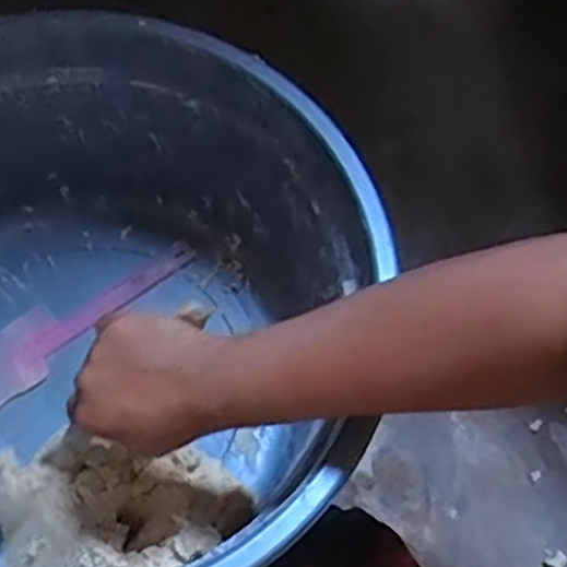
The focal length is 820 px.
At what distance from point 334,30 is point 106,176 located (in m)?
0.276

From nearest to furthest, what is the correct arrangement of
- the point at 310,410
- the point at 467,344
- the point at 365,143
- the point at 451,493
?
the point at 467,344, the point at 310,410, the point at 451,493, the point at 365,143

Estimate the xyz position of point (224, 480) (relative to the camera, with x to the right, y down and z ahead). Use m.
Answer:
(-0.042, 0.139, 0.568)

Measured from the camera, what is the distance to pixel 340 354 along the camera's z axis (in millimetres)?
415

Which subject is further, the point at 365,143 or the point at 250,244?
the point at 365,143

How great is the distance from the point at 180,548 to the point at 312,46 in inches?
20.66

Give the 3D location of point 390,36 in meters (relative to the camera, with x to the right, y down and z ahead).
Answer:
(0.097, -0.227, 0.823)

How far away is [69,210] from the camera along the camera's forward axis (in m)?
0.716

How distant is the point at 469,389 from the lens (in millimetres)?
400

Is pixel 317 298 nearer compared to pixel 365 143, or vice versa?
pixel 317 298

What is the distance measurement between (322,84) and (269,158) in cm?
27.2

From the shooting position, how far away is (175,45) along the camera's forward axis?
57.2 centimetres

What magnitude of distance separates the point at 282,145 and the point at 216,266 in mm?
145

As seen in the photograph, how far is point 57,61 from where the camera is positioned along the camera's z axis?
59.7 cm

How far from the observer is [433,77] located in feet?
2.721

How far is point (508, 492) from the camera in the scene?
630mm

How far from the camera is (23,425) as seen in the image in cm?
61.1

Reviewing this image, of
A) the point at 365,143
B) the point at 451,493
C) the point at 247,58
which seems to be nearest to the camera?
the point at 247,58

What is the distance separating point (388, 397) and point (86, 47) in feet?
1.103

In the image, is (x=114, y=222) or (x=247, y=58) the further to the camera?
(x=114, y=222)

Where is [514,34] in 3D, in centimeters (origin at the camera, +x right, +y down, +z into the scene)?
(20.0, -21.6, 79.0)

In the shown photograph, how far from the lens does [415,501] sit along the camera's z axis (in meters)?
0.624

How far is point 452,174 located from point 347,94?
0.429ft
